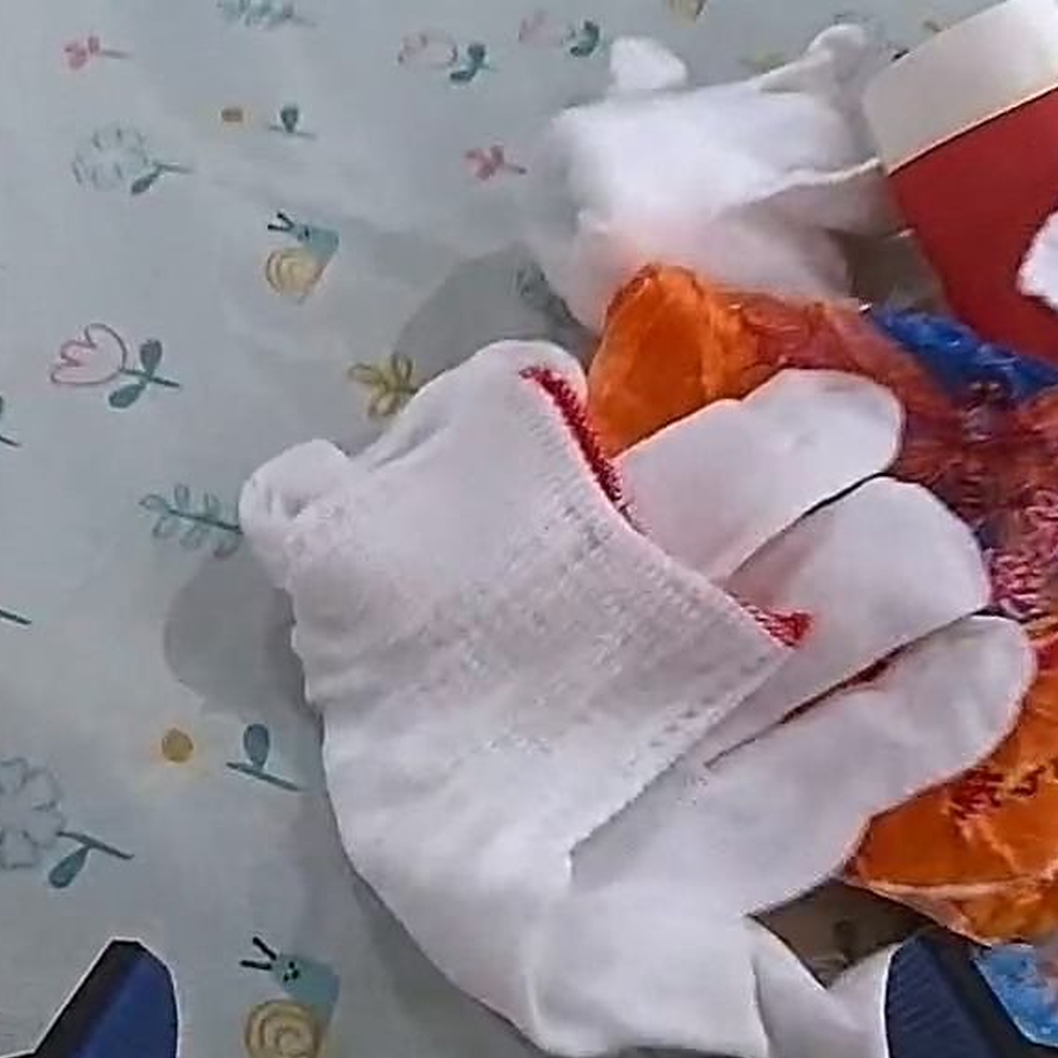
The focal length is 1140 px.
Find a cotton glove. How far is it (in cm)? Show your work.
Pixel: (606, 733)
Edges: (305, 677), (994, 744)
Size in the image = √((994 - 305)² + (744 - 677)²) = 692 px
Physical size ≈ 10.0 cm
Distance = focal length · physical size / size in the image = 1140 · 10.0 / 692 = 16.5 cm
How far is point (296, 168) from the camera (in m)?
0.214
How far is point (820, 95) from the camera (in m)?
0.200
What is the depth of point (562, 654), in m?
0.156
